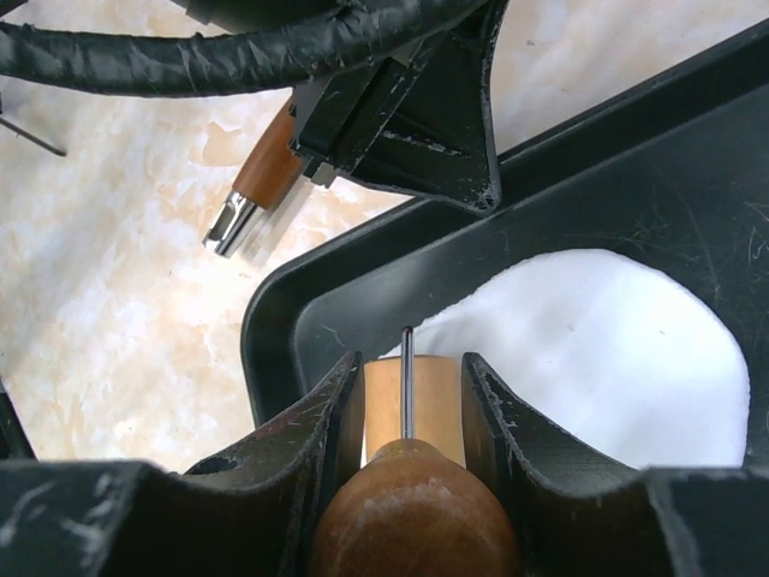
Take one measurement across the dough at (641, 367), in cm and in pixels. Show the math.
Actual size ≈ 11.6 cm
Edges: (485, 283), (746, 424)
Apparent size = √((746 − 485)² + (424 − 283)²) = 297 px
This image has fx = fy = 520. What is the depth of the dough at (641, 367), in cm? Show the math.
Depth = focal length × actual size ÷ apparent size = 520 × 11.6 ÷ 297 = 20.3 cm
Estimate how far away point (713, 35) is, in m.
0.226
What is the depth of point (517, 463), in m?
0.075
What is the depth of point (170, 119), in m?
0.356
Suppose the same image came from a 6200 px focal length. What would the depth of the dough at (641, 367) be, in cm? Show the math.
Depth = focal length × actual size ÷ apparent size = 6200 × 11.6 ÷ 297 = 242.2 cm
